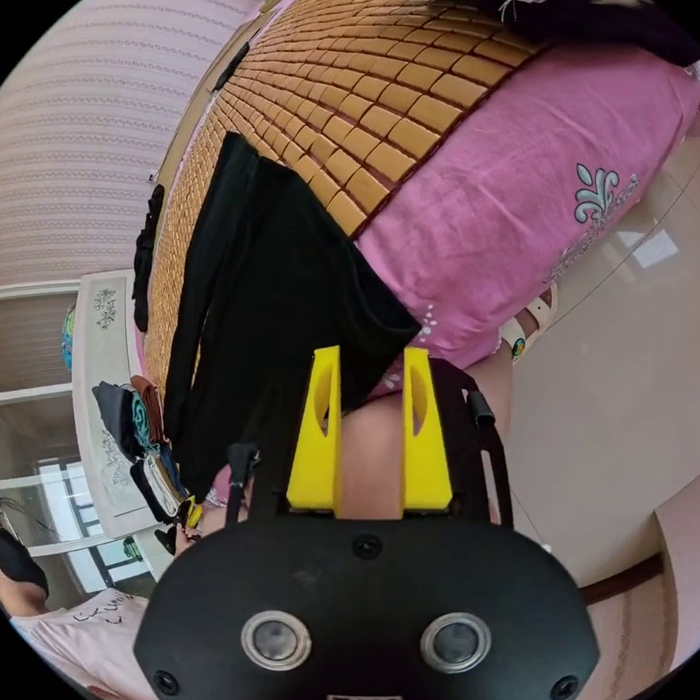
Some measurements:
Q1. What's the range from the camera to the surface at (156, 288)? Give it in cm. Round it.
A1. 76 cm

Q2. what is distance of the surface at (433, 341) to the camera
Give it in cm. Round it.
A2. 16 cm

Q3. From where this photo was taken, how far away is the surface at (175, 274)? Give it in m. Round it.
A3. 0.53 m

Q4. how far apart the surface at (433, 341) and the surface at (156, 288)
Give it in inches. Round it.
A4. 40 in

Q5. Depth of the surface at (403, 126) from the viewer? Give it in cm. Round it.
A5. 12 cm

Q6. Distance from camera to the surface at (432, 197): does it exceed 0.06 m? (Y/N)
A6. Y

